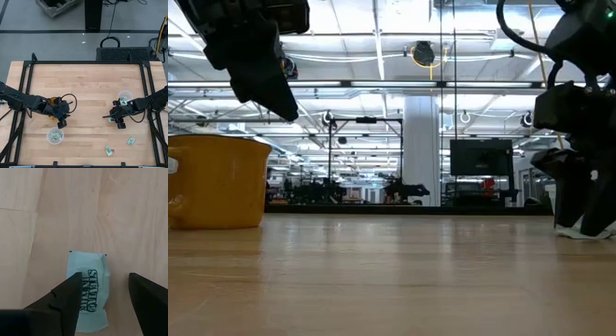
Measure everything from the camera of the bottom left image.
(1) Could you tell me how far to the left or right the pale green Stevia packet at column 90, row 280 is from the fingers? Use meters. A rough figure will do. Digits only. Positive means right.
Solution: -0.01
